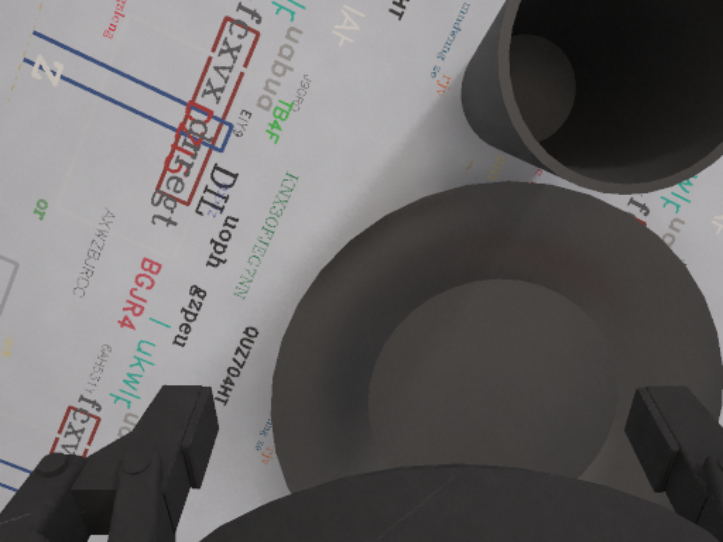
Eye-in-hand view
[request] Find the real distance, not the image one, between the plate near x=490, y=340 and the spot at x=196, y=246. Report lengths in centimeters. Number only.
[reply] 14.6
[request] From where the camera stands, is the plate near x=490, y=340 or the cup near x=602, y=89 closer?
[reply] cup
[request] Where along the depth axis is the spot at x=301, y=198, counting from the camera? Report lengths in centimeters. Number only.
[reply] 27.1
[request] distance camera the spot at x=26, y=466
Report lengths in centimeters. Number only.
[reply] 29.3
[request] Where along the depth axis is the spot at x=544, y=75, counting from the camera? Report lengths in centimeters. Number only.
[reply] 26.0
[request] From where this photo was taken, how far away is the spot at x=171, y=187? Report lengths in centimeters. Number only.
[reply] 26.8
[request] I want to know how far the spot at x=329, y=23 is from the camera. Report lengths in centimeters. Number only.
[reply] 25.6
